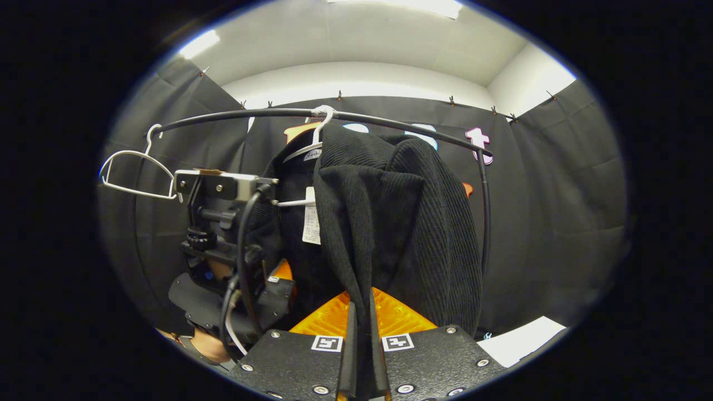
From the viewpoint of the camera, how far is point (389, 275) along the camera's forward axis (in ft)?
0.491

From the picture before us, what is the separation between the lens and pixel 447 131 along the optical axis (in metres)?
0.978

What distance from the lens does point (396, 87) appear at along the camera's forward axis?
1.178 m

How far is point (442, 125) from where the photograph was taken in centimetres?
99.2

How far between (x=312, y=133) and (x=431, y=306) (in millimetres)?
334

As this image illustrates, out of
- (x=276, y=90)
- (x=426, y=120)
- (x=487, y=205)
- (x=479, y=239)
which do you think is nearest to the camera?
(x=487, y=205)

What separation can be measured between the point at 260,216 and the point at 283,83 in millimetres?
1863

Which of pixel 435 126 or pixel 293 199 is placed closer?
pixel 293 199

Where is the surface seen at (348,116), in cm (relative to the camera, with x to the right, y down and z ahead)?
(-1.8, -20.0, 31.6)

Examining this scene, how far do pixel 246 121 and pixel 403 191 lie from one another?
1.528 m

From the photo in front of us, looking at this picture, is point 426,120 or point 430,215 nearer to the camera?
point 430,215

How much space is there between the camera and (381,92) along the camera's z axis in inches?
46.04

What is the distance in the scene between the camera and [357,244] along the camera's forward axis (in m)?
0.129

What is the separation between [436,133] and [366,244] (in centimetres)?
36.8

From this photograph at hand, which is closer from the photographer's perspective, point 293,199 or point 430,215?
point 430,215

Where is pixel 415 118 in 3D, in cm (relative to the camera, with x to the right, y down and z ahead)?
(39.3, -65.6, 103.1)

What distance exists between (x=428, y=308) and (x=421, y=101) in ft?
4.643

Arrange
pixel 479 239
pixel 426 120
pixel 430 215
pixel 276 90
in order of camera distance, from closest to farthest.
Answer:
1. pixel 430 215
2. pixel 479 239
3. pixel 426 120
4. pixel 276 90

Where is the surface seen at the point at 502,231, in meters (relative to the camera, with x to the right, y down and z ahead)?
(0.865, 0.182, 0.797)

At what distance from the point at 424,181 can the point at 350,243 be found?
0.079 meters

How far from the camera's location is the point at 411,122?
102.9 cm

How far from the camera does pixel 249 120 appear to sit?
3.750 feet

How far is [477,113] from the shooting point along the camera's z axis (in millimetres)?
968
